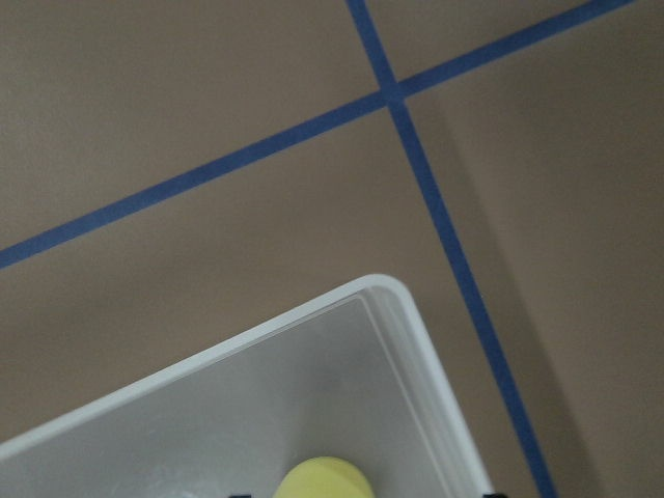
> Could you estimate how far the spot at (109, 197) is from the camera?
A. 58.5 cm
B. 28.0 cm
B. 28.0 cm
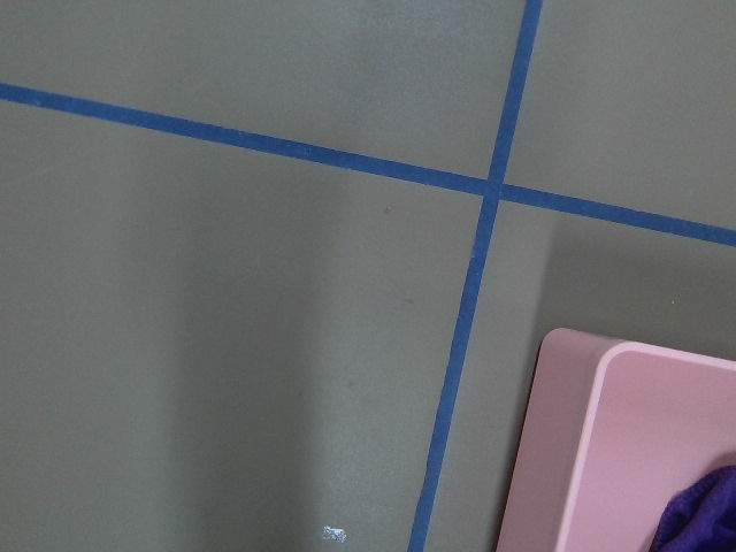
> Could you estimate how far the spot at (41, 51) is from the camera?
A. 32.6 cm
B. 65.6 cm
A. 32.6 cm
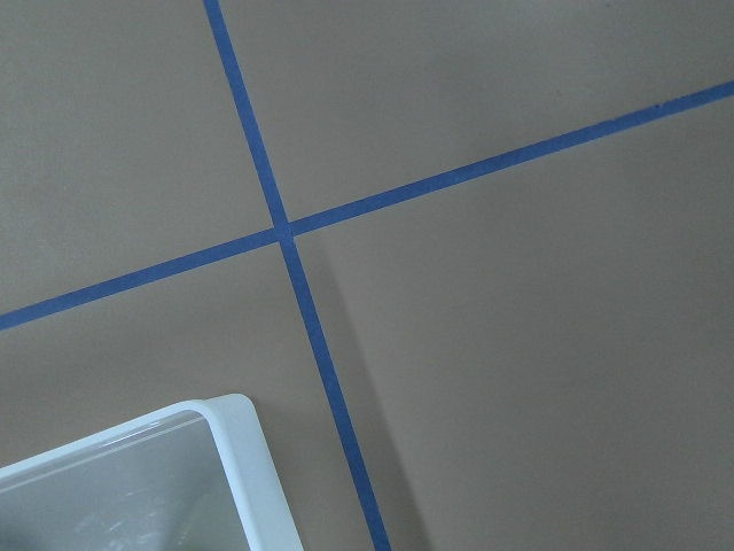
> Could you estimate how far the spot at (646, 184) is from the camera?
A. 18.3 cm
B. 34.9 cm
B. 34.9 cm
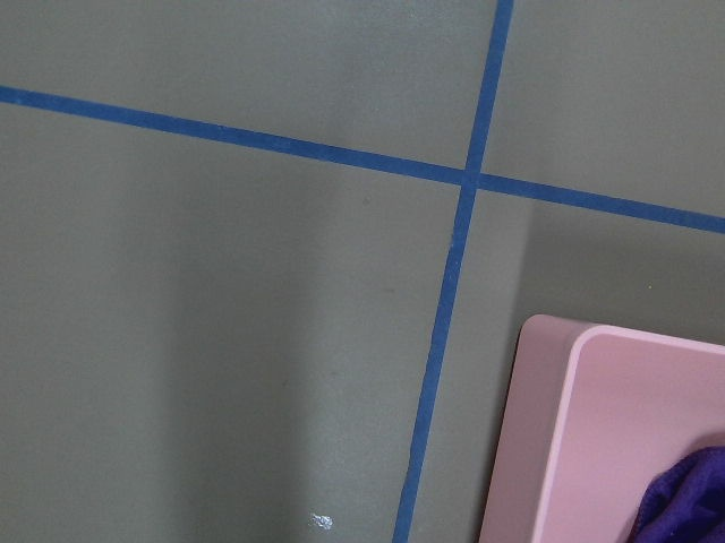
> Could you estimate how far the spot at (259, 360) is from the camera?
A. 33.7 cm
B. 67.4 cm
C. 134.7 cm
A. 33.7 cm
